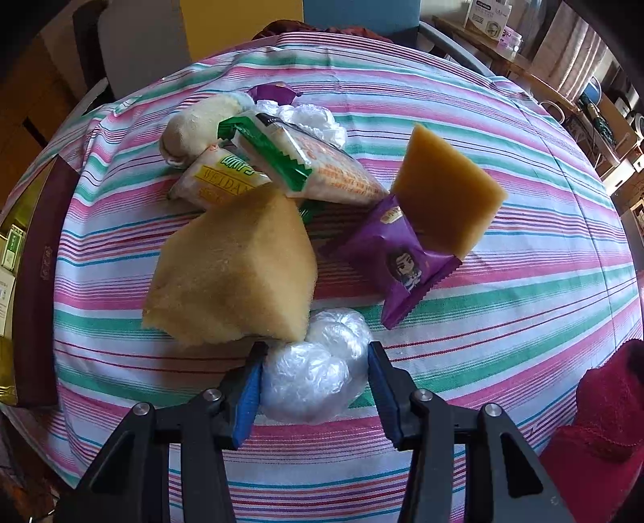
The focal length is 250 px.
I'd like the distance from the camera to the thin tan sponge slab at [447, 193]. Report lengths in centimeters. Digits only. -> 11.6
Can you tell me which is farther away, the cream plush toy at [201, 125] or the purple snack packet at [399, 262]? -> cream plush toy
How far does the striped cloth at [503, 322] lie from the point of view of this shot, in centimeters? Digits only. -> 13.7
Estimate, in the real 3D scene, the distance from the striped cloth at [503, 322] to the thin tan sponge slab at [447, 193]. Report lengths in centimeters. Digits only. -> 10.1
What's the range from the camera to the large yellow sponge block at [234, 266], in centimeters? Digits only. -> 7.7
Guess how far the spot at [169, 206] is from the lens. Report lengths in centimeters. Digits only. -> 16.3
